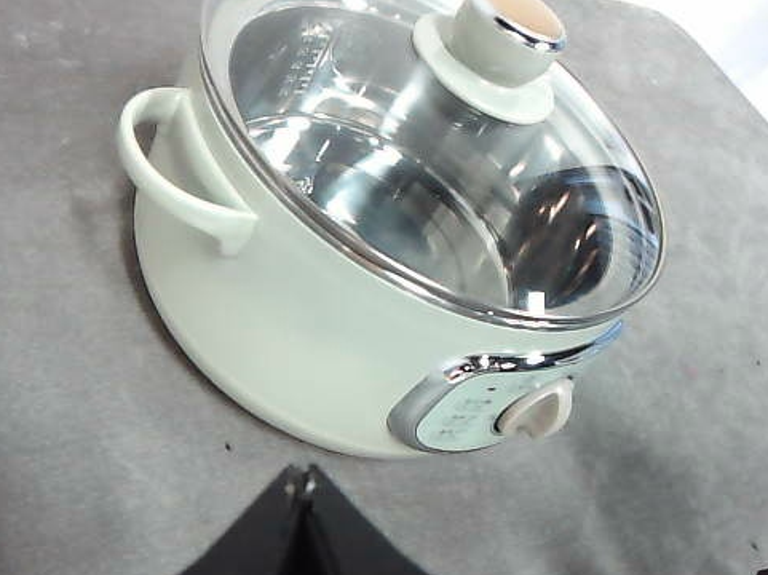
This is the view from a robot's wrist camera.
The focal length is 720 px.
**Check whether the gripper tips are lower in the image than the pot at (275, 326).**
Yes.

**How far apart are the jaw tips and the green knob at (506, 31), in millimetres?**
229 millimetres.

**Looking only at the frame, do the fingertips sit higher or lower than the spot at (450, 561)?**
Higher.

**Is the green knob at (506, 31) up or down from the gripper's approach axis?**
Up.

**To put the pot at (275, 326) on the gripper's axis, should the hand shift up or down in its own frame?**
Down.

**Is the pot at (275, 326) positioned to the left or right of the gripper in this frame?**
Left.

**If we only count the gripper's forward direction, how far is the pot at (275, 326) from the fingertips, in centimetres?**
17.1 centimetres.

